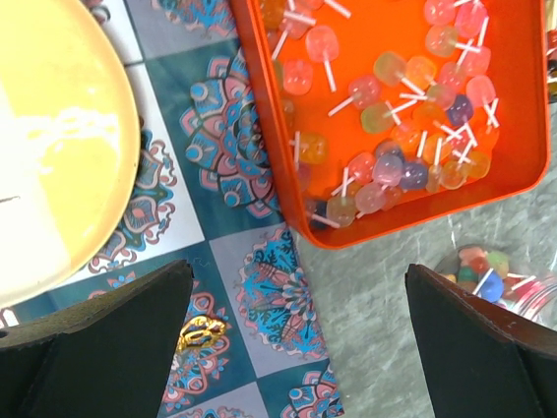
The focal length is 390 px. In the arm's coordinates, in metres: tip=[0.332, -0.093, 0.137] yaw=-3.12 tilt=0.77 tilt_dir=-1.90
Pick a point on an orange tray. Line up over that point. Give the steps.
Orange tray: at (384, 25)
Going straight down, the gripper lands at: (250, 224)
Error right in the image ~ 0.094 m
Error up in the image ~ 0.135 m
Image right, in the arm's axes = (cos(yaw), sin(yaw)) = (cos(-3.12), sin(-3.12)) = (-1.000, -0.022)
Image up, in the arm's axes = (-sin(yaw), cos(yaw)) = (0.022, -1.000)
Move = error right * image right + error up * image up = 0.094 * (-1.000, -0.022) + 0.135 * (0.022, -1.000) = (-0.091, -0.137) m
Target = tip + move = (0.332, -0.093) + (-0.091, -0.137) = (0.241, -0.230) m
Distance to move = sqrt((-0.091)**2 + (-0.137)**2) = 0.164 m
Already lined up (within 0.02 m)? 0.164 >= 0.02, so no
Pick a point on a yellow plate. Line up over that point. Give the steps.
Yellow plate: at (69, 115)
Going straight down, the gripper lands at: (250, 224)
Error right in the image ~ -0.102 m
Error up in the image ~ 0.067 m
Image right, in the arm's axes = (cos(yaw), sin(yaw)) = (cos(-3.12), sin(-3.12)) = (-1.000, -0.022)
Image up, in the arm's axes = (-sin(yaw), cos(yaw)) = (0.022, -1.000)
Move = error right * image right + error up * image up = -0.102 * (-1.000, -0.022) + 0.067 * (0.022, -1.000) = (0.103, -0.065) m
Target = tip + move = (0.332, -0.093) + (0.103, -0.065) = (0.435, -0.158) m
Distance to move = sqrt(0.103**2 + (-0.065)**2) = 0.122 m
Already lined up (within 0.02 m)? 0.122 >= 0.02, so no
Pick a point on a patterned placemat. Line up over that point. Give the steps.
Patterned placemat: at (204, 209)
Going straight down, the gripper lands at: (250, 224)
Error right in the image ~ -0.030 m
Error up in the image ~ 0.011 m
Image right, in the arm's axes = (cos(yaw), sin(yaw)) = (cos(-3.12), sin(-3.12)) = (-1.000, -0.022)
Image up, in the arm's axes = (-sin(yaw), cos(yaw)) = (0.022, -1.000)
Move = error right * image right + error up * image up = -0.030 * (-1.000, -0.022) + 0.011 * (0.022, -1.000) = (0.030, -0.010) m
Target = tip + move = (0.332, -0.093) + (0.030, -0.010) = (0.362, -0.103) m
Distance to move = sqrt(0.030**2 + (-0.010)**2) = 0.032 m
Already lined up (within 0.02 m)? 0.032 >= 0.02, so no
